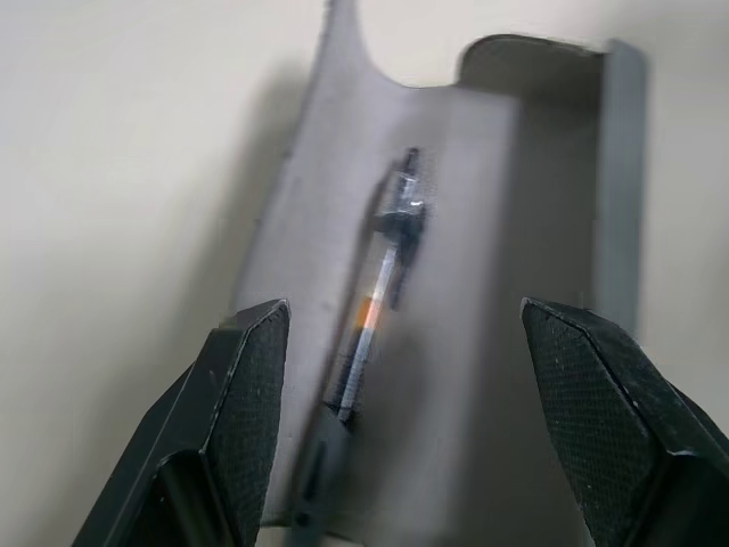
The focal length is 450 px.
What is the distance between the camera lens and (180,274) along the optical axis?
15.6cm

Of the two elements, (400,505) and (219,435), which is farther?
(400,505)

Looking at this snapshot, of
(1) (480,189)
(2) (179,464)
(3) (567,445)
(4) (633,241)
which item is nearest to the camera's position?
(2) (179,464)

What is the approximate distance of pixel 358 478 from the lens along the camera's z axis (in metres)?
0.12

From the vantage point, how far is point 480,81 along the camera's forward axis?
0.530 ft

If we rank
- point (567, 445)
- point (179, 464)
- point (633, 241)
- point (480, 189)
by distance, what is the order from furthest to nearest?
point (480, 189) > point (633, 241) > point (567, 445) > point (179, 464)

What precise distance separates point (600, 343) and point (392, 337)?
0.234 ft

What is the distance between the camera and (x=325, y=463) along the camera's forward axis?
0.12 m

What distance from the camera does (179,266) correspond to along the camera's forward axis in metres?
0.16

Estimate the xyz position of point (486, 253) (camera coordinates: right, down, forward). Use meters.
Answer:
(0.038, -0.007, 0.141)

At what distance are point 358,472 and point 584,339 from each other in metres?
0.07

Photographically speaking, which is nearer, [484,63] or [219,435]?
[219,435]

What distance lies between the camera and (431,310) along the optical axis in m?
0.14

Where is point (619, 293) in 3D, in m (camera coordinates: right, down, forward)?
(0.061, 0.005, 0.108)

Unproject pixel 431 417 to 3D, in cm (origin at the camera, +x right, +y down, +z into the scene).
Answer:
(1.9, 4.0, 12.7)

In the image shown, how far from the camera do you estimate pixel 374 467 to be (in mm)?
122

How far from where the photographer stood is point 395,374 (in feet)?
0.43

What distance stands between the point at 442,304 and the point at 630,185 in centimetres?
6.2

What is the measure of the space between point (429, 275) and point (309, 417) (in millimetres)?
57

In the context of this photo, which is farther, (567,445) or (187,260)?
(187,260)

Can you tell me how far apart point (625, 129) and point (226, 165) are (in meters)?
0.13

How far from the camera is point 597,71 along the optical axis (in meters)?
0.14
